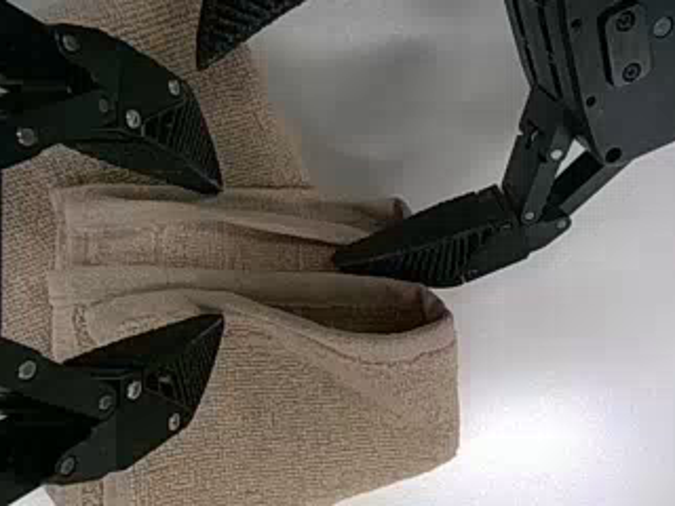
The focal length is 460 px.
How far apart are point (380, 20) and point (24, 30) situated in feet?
0.508

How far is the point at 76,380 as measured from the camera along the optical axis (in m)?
0.123

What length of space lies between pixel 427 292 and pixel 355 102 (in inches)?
3.94

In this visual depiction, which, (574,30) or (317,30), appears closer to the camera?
(574,30)

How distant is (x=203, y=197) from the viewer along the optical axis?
0.692 ft

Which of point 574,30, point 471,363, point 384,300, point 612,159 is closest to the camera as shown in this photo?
point 574,30

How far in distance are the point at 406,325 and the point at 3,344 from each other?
0.507ft

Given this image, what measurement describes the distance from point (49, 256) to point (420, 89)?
19.2cm

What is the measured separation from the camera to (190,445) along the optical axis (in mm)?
223

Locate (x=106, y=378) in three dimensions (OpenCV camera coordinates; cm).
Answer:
(-6.4, 3.5, 13.5)

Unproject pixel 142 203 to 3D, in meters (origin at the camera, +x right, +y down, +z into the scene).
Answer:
(-0.083, -0.021, 0.207)

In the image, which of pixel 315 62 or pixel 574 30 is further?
pixel 315 62

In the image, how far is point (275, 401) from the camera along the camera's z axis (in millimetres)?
223

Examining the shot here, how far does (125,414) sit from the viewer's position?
0.138 meters

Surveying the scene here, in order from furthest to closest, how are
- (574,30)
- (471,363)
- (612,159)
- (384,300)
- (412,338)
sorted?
(471,363) > (384,300) > (412,338) > (612,159) > (574,30)

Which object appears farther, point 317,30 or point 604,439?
point 604,439

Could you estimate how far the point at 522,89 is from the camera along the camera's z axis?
240mm

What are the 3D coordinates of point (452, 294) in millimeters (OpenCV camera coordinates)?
(66, 24, 258)

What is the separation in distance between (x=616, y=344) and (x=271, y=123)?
0.840 feet

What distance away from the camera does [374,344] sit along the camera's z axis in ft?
0.616

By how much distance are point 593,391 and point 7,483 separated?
30.5 cm

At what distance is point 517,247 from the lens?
0.625ft

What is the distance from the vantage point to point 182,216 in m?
0.210
